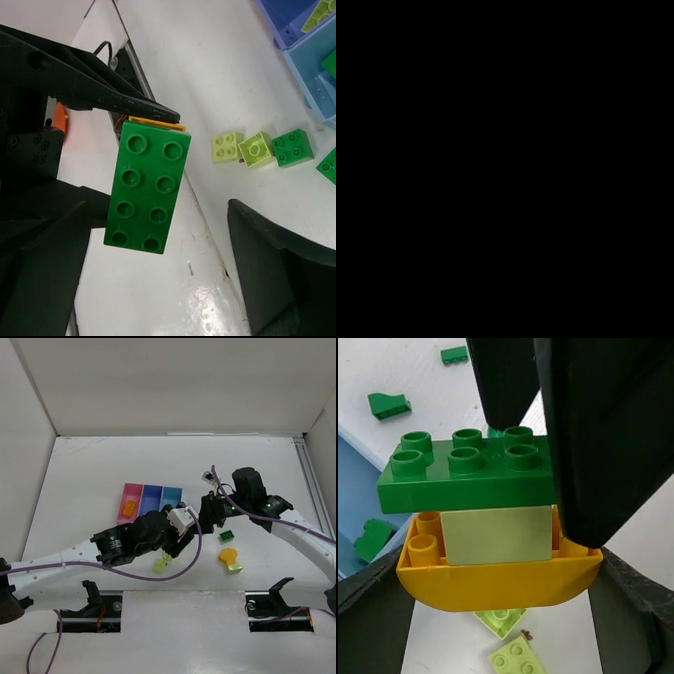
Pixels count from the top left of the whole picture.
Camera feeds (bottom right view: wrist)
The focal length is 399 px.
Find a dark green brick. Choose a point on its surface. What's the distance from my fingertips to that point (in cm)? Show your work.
Where the fingertips would meet: pixel (500, 553), depth ≈ 14.9 cm
Dark green brick: pixel (374, 538), depth ≈ 30.8 cm
Ahead = object depth − fingertip depth = 30.8 − 14.9 = 15.9 cm
Right of the fingertips ≈ -10.5 cm
Down from the fingertips ≈ 0.6 cm
Straight-line distance = √(ahead² + right² + down²) = √(15.9² + (-10.5)² + 0.6²) = 19.1 cm
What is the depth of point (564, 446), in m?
0.08
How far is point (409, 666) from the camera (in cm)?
32.6
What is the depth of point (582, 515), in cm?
8.9
